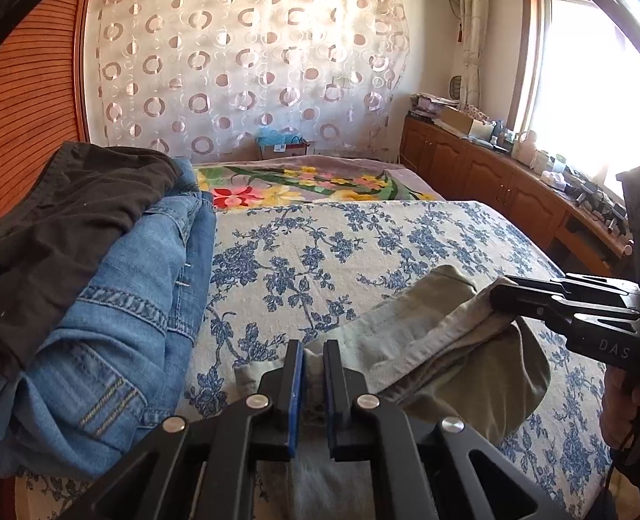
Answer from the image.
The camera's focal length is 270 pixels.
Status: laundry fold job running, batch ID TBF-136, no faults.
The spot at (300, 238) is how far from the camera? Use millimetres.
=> 307
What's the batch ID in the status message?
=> TBF-136
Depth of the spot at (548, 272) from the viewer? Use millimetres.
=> 317
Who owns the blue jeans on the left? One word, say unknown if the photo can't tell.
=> Unknown
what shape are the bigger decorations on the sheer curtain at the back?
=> round rings
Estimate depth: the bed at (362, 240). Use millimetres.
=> 317
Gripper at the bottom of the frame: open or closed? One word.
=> Open
